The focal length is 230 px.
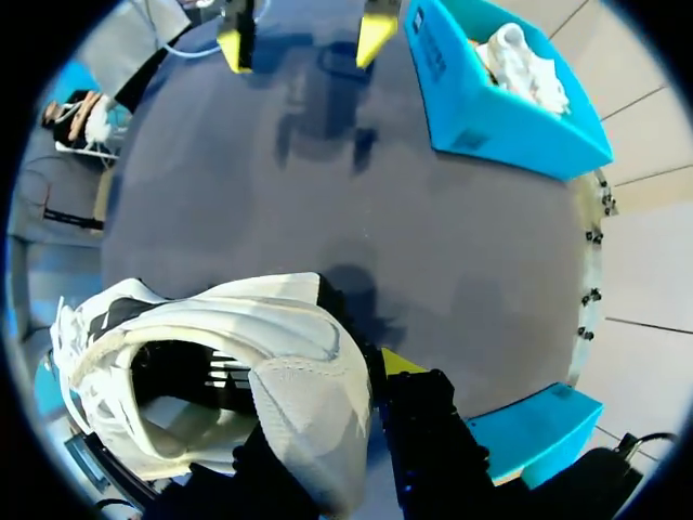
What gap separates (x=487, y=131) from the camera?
0.203 meters

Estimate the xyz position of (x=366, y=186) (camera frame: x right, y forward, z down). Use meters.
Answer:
(0.005, 0.266, -0.097)

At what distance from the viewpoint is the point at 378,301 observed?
0.877ft

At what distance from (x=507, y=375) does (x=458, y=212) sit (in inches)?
10.54

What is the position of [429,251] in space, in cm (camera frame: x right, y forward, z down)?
(8.3, 27.1, -1.8)

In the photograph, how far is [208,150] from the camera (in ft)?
0.819

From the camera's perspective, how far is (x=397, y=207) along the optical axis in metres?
0.268

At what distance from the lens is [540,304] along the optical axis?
28.6 cm

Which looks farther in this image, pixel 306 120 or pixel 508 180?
pixel 508 180

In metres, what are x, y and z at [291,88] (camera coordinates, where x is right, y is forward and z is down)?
(-0.107, 0.258, -0.272)

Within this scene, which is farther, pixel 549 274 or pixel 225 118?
pixel 549 274

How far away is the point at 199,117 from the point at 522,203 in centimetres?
54.4

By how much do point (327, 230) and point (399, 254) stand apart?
3.50 inches

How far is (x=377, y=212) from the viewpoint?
0.875ft

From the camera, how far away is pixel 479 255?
0.907ft

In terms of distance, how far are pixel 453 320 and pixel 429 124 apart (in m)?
0.272

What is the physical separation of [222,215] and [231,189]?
3.6 centimetres

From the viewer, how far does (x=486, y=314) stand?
10.93 inches

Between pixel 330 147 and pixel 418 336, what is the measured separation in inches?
10.38

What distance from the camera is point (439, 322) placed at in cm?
27.3
